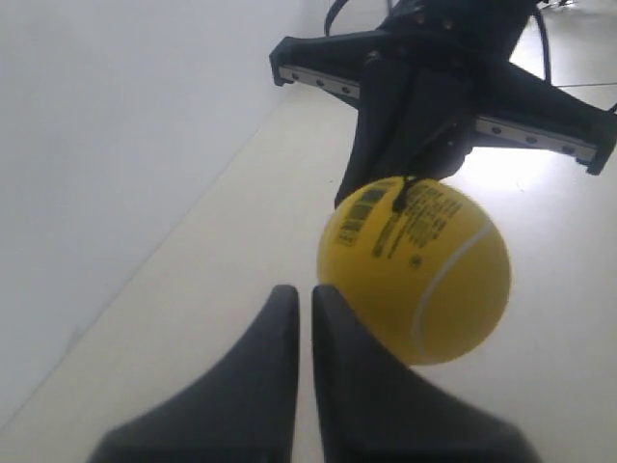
**Question:** Along the approach axis only, how far from the fingertips to the ball?
**Answer:** Approx. 1.6 cm.

**Question:** Which way, and how far, should the hand shift sideways to be centered on the ball?
**Answer:** Right 2.0 cm.

